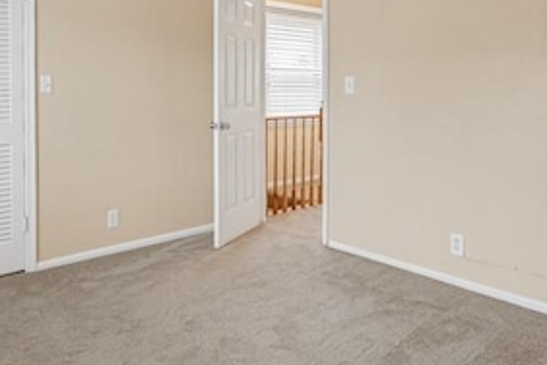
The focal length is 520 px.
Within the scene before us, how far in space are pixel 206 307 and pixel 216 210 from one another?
39.3 inches

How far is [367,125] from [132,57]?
1.74m

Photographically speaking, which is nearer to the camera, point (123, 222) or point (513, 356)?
point (513, 356)

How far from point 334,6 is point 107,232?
7.47 feet

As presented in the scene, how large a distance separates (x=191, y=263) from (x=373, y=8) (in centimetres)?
211

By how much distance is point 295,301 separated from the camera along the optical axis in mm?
3072

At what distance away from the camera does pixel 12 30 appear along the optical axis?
3.08 m

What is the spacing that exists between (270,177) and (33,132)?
3.04 meters

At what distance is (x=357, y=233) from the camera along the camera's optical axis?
3843 millimetres

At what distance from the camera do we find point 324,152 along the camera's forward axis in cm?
393

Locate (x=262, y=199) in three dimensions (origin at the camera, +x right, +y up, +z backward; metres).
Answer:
(-0.10, -0.11, -4.59)

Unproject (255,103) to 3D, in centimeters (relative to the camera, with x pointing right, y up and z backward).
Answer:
(-16, 66, -425)

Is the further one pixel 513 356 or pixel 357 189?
pixel 357 189

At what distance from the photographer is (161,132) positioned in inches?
156

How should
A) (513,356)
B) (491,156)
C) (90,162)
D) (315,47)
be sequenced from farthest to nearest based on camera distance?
(315,47), (90,162), (491,156), (513,356)

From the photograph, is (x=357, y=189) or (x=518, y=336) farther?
(x=357, y=189)

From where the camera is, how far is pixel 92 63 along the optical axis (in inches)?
137

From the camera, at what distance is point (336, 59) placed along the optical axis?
3740 millimetres

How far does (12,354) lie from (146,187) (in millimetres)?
1652

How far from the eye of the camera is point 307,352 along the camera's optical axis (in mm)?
2540

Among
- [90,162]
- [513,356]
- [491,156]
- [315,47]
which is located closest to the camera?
[513,356]

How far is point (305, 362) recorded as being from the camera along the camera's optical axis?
8.07 ft

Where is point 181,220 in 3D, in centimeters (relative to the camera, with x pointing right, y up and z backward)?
(-74, -27, -421)
